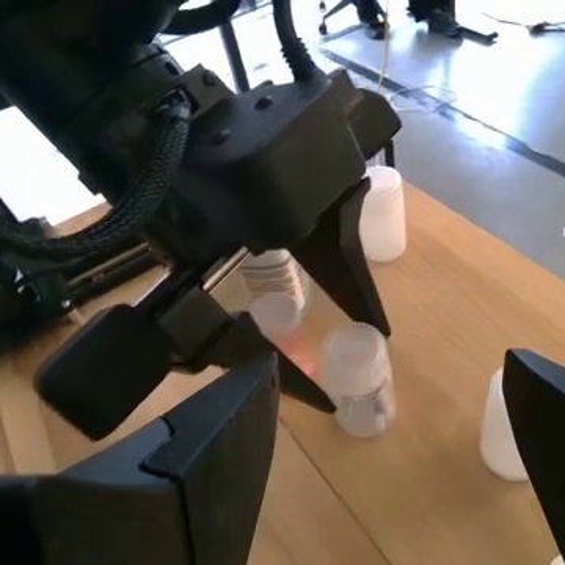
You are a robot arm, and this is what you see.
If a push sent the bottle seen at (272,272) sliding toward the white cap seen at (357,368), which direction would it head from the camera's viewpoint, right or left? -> Right
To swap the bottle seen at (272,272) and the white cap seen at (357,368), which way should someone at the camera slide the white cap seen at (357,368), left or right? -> Left
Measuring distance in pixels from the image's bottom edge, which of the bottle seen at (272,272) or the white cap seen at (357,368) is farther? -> The bottle
